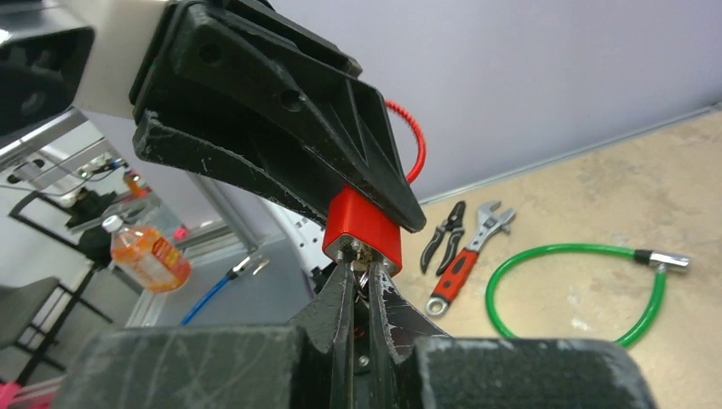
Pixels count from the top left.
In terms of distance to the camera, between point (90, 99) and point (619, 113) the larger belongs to point (619, 113).
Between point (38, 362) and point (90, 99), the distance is 277.7 cm.
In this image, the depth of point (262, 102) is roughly 14.4 cm.
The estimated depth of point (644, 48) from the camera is 65.4 cm.
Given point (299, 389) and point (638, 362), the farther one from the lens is point (638, 362).
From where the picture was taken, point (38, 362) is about 208.4 cm away.
